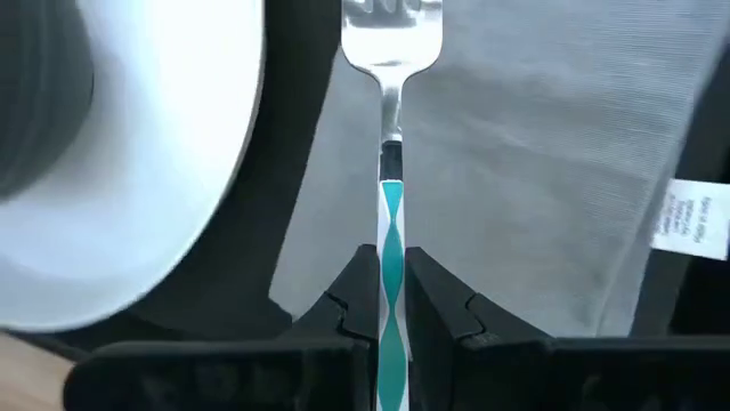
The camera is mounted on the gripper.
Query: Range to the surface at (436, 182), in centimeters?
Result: about 15.3 centimeters
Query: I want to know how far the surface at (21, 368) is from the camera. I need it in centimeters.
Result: about 22.3 centimeters
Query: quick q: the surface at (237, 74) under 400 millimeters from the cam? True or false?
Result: true
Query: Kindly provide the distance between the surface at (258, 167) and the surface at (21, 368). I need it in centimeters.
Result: about 20.2 centimeters
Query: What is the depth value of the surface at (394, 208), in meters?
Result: about 0.107 meters
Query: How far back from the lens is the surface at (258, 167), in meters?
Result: about 0.172 meters
